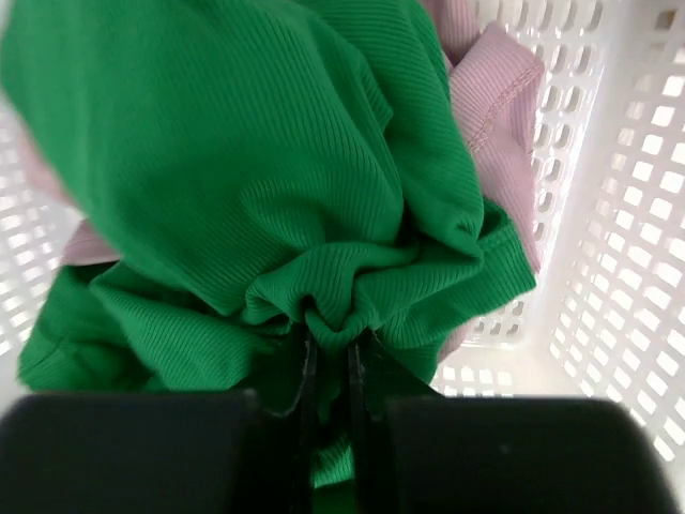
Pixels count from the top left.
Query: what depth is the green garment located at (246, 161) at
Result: Around 0.103 m.
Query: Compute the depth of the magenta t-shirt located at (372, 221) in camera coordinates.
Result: I can't see the magenta t-shirt here.
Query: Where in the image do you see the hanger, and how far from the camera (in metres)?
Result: I'd need a view that shows the hanger, and this one doesn't.
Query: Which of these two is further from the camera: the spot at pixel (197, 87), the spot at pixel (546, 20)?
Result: Probably the spot at pixel (546, 20).
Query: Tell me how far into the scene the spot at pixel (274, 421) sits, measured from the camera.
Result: Estimated at 0.040 m.
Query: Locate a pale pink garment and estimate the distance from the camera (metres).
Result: (502, 118), 0.138 m
